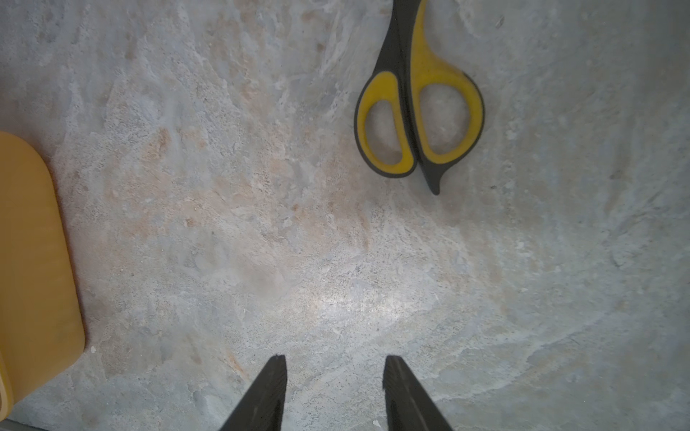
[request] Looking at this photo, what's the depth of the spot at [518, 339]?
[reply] Measured from the camera, the spot at [518, 339] is 155 mm away.
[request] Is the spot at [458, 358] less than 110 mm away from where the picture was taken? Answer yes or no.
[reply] no
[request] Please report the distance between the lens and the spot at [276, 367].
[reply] The distance from the camera to the spot at [276, 367] comes out to 84 mm.
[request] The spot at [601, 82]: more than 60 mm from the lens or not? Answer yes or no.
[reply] yes
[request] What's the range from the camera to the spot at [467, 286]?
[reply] The picture puts the spot at [467, 286] at a depth of 155 mm.
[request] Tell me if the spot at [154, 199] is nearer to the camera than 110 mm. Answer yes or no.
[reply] no
